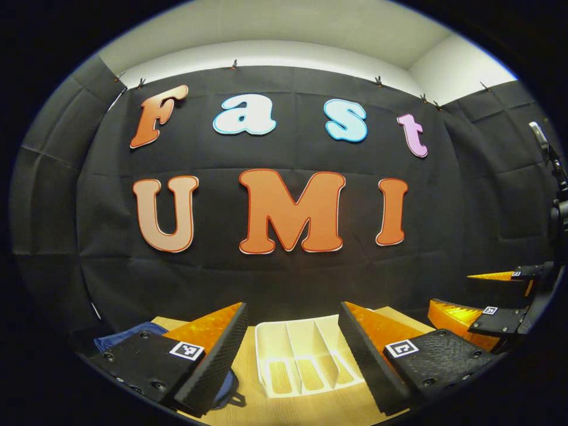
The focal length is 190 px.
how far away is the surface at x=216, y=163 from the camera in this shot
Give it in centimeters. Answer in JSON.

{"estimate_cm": 63.9}

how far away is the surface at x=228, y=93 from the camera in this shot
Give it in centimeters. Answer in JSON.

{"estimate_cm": 62.9}

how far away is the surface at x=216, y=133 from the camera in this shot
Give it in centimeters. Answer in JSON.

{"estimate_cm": 63.3}

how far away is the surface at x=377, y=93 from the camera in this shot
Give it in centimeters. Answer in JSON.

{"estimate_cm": 70.1}

